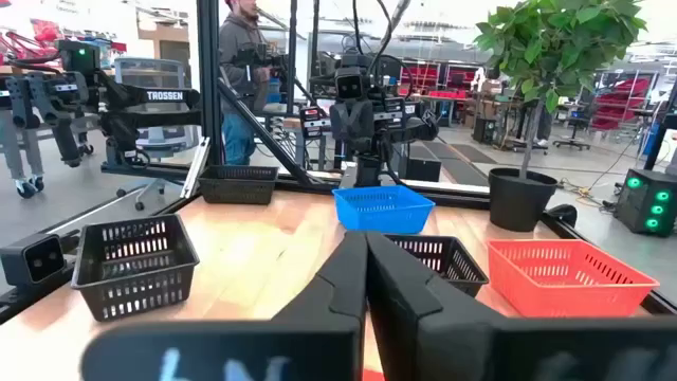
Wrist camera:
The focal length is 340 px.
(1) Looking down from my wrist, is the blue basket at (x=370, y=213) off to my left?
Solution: No.
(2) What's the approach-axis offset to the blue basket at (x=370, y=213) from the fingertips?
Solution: About 40.0 cm.
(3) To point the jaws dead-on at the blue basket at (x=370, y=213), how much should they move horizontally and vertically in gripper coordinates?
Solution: 4.4 cm right / 16.8 cm down.
